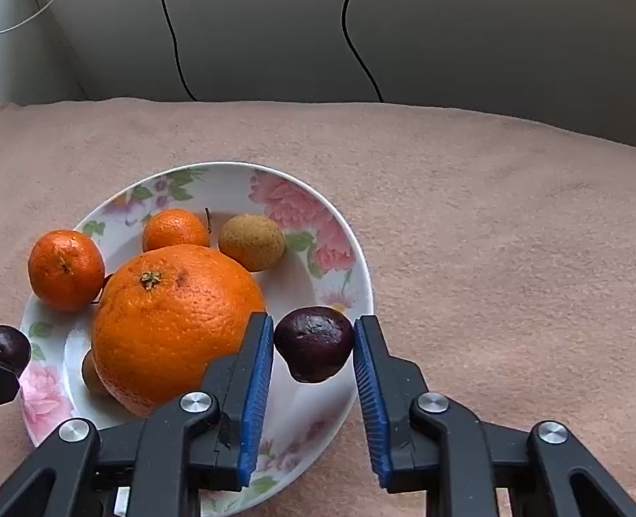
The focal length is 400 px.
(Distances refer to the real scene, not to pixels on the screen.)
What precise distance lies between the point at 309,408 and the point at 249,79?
1.321ft

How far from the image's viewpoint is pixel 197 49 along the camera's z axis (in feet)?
1.361

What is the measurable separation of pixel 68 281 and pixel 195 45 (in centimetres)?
36.3

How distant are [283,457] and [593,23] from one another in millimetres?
407

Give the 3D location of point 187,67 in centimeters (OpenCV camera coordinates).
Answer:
(-16.3, -23.6, 44.2)

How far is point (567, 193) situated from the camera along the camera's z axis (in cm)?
20.3

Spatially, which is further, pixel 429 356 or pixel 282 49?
pixel 282 49

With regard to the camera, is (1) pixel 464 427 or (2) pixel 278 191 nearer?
(1) pixel 464 427

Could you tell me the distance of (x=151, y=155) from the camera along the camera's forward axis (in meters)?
0.279

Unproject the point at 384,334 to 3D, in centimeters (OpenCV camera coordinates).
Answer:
(3.0, 3.4, 17.7)

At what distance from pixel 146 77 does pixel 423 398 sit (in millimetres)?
550

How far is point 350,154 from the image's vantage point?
0.245 m

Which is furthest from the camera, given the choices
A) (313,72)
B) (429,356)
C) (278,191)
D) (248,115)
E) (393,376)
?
(313,72)

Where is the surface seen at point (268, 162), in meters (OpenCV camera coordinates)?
(-0.032, -0.062, 0.253)

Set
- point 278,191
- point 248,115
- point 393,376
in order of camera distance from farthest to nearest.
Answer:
1. point 248,115
2. point 278,191
3. point 393,376

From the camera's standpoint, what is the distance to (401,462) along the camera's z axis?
0.231 ft

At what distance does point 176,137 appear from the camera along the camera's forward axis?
285 millimetres

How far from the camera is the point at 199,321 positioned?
0.128 m

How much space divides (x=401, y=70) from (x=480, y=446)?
15.01 inches

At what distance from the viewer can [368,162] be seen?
239 millimetres

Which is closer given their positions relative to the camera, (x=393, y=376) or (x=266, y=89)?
(x=393, y=376)

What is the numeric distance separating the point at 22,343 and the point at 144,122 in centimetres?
23.4

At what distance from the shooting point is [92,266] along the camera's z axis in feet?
0.567
